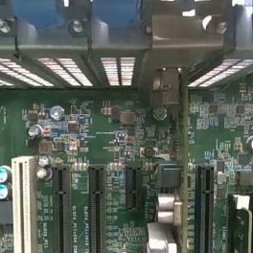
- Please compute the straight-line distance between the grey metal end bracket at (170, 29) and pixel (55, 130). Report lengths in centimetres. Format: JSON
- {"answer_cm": 12.4}
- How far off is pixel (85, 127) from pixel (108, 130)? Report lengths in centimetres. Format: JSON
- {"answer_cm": 1.3}
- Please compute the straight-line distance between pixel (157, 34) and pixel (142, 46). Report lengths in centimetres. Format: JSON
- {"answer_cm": 0.5}
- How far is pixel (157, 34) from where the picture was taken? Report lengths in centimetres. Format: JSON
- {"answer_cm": 10.9}
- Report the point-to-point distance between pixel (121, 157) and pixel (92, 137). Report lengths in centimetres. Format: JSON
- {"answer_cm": 2.0}
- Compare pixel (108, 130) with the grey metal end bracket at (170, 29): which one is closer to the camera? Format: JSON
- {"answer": "grey metal end bracket at (170, 29)"}
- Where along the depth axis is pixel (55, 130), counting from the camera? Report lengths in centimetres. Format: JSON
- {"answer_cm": 21.8}
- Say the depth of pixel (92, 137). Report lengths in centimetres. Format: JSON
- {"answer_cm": 21.8}
